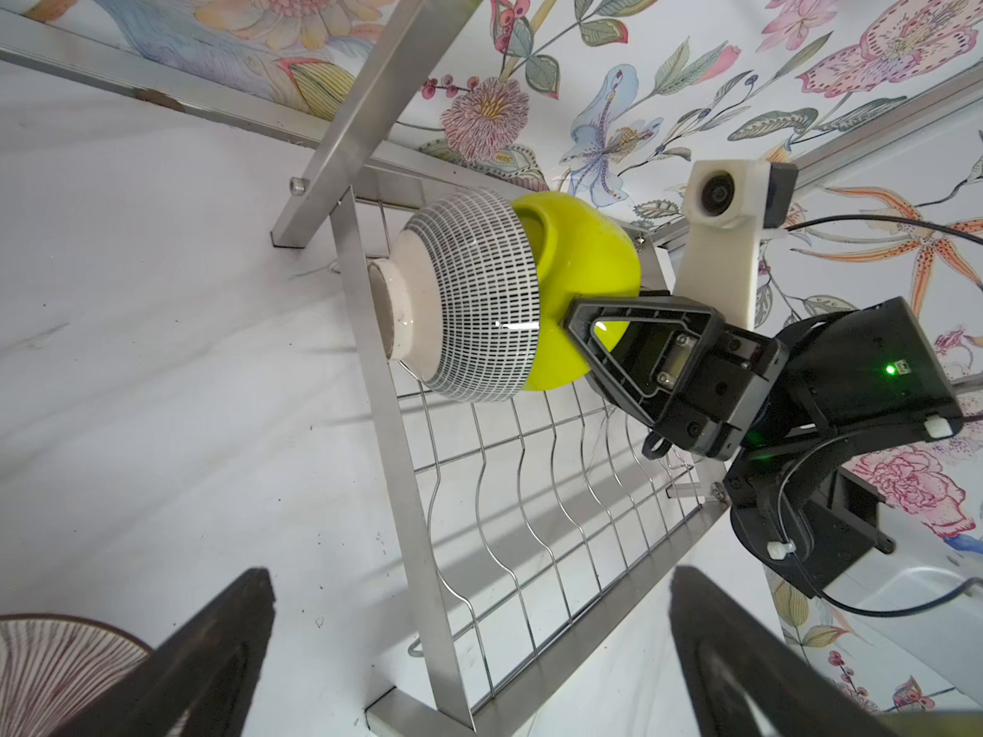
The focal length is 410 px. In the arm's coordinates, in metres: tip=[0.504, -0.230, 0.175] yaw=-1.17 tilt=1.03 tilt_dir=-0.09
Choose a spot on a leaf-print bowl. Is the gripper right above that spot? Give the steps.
Leaf-print bowl: pixel (1, 677)
Where the gripper would land: (271, 570)
Gap right in the picture ≈ -0.085 m
Gap up in the picture ≈ -0.024 m
Picture right, in the arm's axes = (cos(yaw), sin(yaw)) = (cos(-1.17), sin(-1.17)) = (0.390, -0.921)
Picture up, in the arm's axes = (-sin(yaw), cos(yaw)) = (0.921, 0.390)
Move = gap right × picture right + gap up × picture up = -0.085 × (0.390, -0.921) + (-0.024) × (0.921, 0.390) = (-0.055, 0.069) m
New position = tip + move = (0.504, -0.230) + (-0.055, 0.069) = (0.449, -0.161) m
Distance to move = √((-0.055)² + 0.069²) = 0.088 m
Lined up (within 0.02 m)? 0.088 ≥ 0.02, so no
